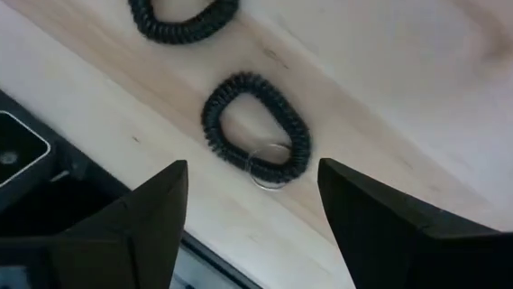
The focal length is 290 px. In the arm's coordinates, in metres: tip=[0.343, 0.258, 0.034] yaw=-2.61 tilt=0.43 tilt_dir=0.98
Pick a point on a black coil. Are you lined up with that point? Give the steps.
Black coil: pixel (245, 82)
Spot straight below the gripper: (281, 132)
Offset right in the picture ~ -0.018 m
Offset up in the picture ~ 0.023 m
Picture right, in the arm's axes = (cos(yaw), sin(yaw)) = (cos(-2.61), sin(-2.61)) = (-0.862, -0.507)
Picture up, in the arm's axes = (-sin(yaw), cos(yaw)) = (0.507, -0.862)
Move = offset right * picture right + offset up * picture up = -0.018 * (-0.862, -0.507) + 0.023 * (0.507, -0.862) = (0.027, -0.011) m
Target = tip + move = (0.343, 0.258) + (0.027, -0.011) = (0.370, 0.247) m
Distance to move = sqrt(0.027**2 + (-0.011)**2) = 0.029 m
Lined up (within 0.02 m)? 0.029 >= 0.02, so no
